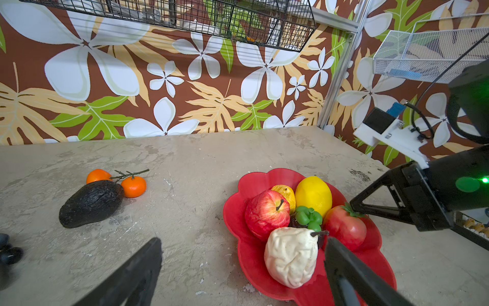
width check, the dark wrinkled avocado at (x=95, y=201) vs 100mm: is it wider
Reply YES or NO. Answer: NO
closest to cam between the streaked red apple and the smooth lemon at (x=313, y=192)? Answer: the streaked red apple
